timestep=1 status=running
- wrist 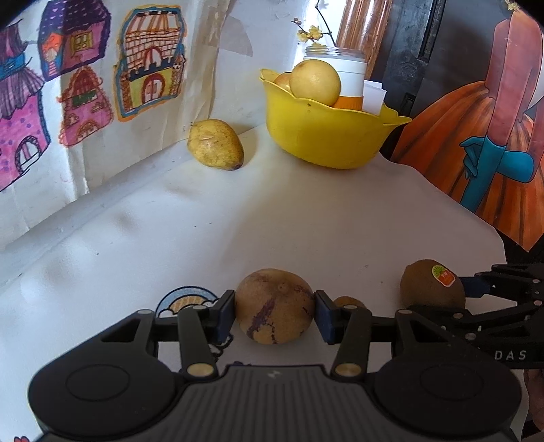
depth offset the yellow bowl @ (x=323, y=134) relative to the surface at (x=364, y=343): 0.201 m
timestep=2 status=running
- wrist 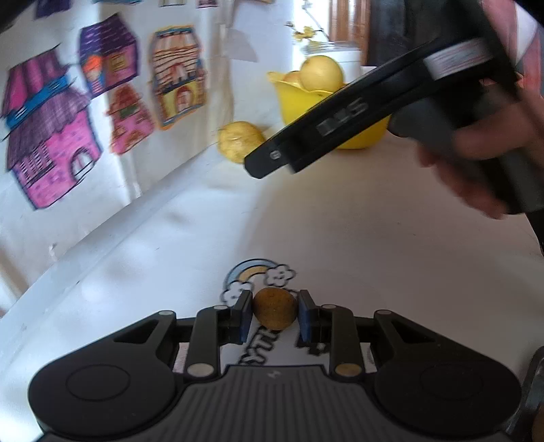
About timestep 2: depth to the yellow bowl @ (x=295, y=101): 0.305 m
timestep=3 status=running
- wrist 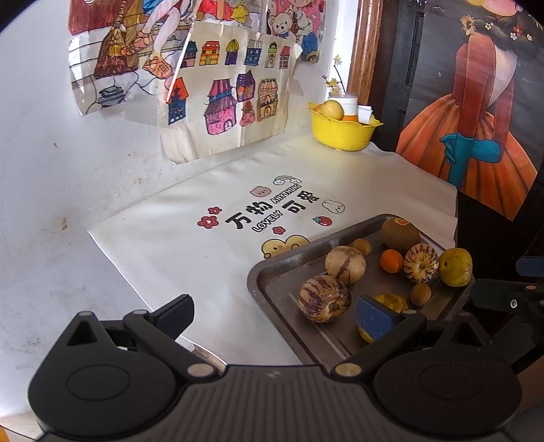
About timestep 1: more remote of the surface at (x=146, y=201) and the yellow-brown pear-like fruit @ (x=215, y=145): the yellow-brown pear-like fruit @ (x=215, y=145)
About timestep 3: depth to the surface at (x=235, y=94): 0.447 m
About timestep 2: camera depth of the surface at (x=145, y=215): 0.232 m
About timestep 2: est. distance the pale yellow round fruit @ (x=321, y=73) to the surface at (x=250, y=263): 0.231 m
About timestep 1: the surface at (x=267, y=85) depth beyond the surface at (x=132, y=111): 0.100 m
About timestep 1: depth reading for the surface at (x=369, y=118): 0.239 m
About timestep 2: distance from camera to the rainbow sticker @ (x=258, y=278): 0.189 m
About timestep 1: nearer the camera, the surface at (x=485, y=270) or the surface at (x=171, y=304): the surface at (x=171, y=304)
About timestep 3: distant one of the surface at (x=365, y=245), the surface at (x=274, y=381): the surface at (x=365, y=245)
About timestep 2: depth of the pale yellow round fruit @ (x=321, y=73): 0.250 m
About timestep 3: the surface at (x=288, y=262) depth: 0.309 m
